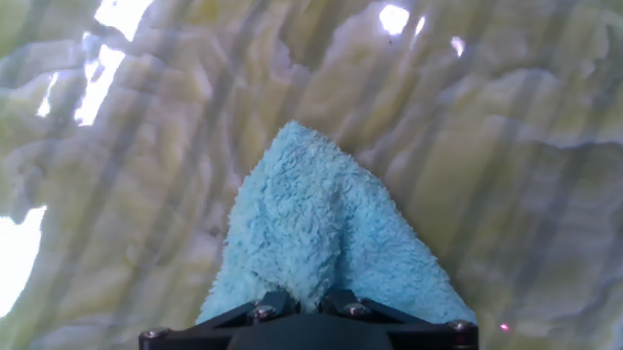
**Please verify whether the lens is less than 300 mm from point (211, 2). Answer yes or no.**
Yes

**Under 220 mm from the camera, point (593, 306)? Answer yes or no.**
No

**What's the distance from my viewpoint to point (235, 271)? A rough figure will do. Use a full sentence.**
The photo places point (235, 271) at a depth of 183 mm.

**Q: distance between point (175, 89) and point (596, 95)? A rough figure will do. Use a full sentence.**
The distance of point (175, 89) from point (596, 95) is about 253 mm.

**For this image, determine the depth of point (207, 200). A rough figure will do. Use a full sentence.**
Along the camera's viewing axis, point (207, 200) is 265 mm out.

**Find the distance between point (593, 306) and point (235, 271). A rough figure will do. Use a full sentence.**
The segment joining point (593, 306) and point (235, 271) has a length of 247 mm.

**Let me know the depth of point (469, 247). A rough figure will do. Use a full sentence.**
Point (469, 247) sits 289 mm from the camera.

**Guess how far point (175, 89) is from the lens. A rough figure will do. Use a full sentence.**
From where the picture was taken, point (175, 89) is about 257 mm away.

